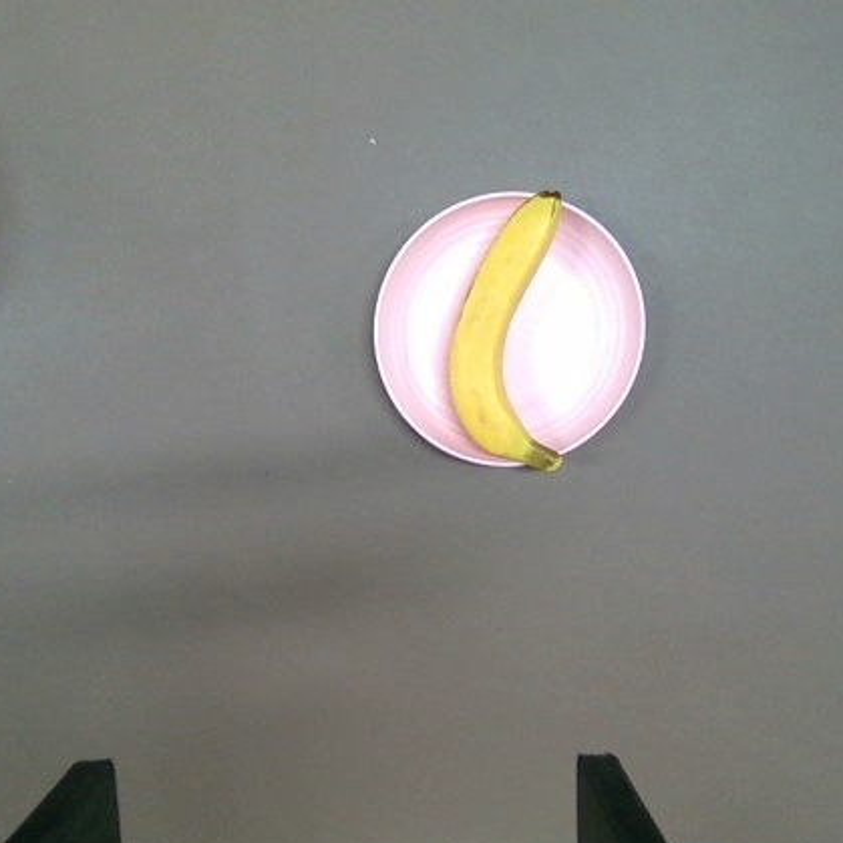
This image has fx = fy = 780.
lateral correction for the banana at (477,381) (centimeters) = right: 7.1
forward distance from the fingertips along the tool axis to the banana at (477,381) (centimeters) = 40.9
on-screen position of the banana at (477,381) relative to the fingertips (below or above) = above
